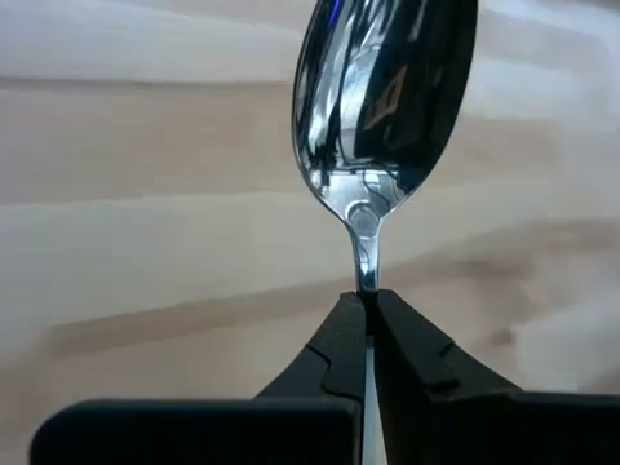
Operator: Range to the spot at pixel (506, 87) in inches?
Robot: 11.5 in, roughly.
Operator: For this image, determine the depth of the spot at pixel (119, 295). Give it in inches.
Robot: Somewhere near 6.2 in.
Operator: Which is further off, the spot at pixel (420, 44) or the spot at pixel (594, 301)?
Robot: That's the spot at pixel (594, 301).
